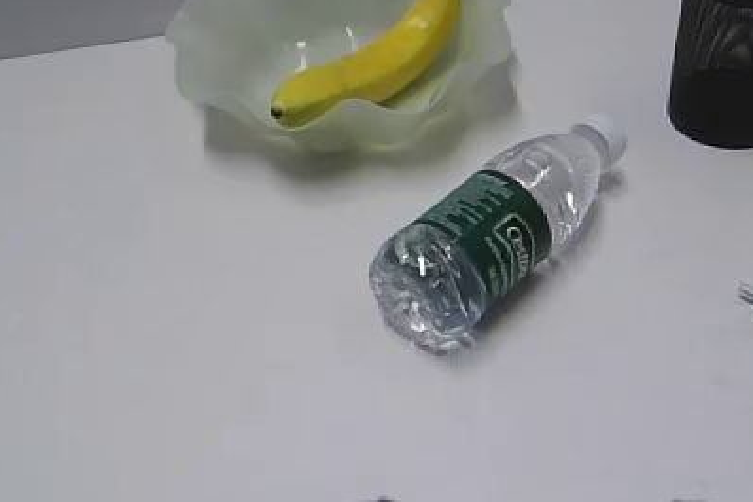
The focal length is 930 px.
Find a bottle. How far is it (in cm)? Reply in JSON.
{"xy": [489, 241], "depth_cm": 44.9}
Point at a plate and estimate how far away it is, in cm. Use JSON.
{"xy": [214, 40], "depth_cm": 60.3}
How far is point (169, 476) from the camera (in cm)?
42.1
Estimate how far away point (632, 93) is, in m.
0.622
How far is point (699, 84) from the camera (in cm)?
56.1
